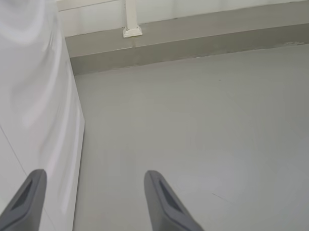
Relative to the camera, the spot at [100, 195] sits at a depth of 20 inches.
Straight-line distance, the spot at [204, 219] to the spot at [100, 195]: 8 inches.
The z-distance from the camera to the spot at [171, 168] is 22 inches.
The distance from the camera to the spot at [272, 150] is 24 inches.
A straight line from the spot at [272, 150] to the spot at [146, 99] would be 14 inches long.
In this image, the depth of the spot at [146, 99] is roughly 32 inches.
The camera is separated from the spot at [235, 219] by 18 inches.
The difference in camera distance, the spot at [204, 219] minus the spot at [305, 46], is -22 inches.
